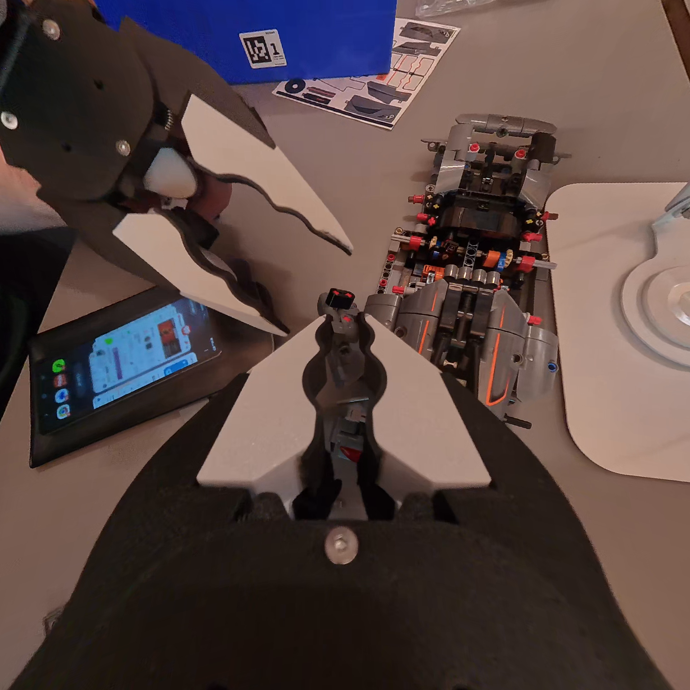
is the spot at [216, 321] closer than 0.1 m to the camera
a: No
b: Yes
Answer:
a
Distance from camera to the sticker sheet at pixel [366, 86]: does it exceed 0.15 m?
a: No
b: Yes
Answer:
b
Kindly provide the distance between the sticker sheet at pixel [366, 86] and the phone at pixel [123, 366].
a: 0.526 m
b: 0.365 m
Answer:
b
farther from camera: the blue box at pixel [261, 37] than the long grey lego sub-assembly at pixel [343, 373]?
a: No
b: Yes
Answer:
b
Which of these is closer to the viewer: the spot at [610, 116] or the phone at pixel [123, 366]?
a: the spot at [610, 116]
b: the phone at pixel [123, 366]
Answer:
b
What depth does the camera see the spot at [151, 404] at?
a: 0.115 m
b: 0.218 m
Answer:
b
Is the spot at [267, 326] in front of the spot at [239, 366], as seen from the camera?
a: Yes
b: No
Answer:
a
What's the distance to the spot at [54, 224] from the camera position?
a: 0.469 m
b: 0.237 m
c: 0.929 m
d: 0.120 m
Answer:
b
